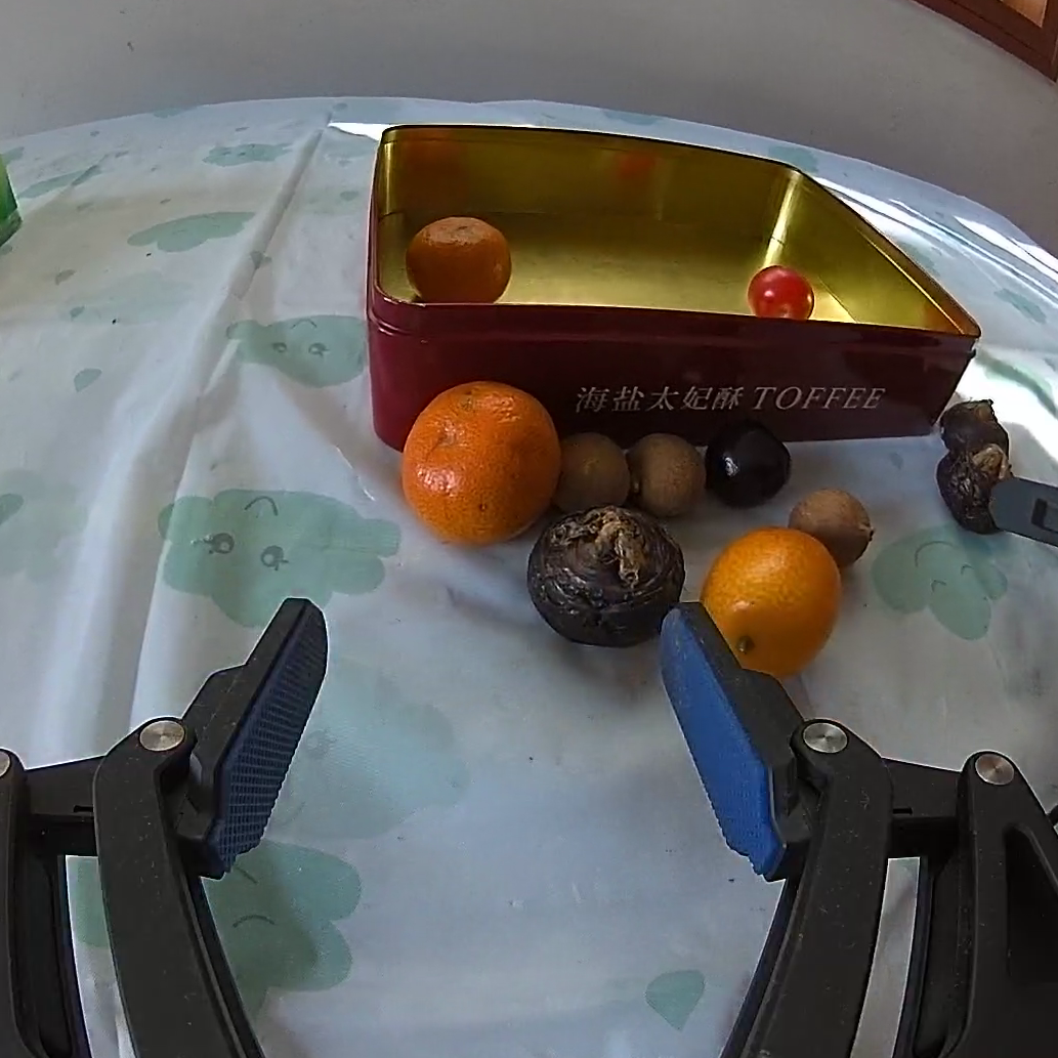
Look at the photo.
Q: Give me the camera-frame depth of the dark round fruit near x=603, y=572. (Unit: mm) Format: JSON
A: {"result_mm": 138}
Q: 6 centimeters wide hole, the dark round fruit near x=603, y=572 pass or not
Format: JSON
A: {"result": true}
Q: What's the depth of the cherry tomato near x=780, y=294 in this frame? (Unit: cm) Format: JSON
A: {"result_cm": 24.5}
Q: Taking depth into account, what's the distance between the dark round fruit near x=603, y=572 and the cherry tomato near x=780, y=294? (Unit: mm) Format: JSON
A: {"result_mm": 173}
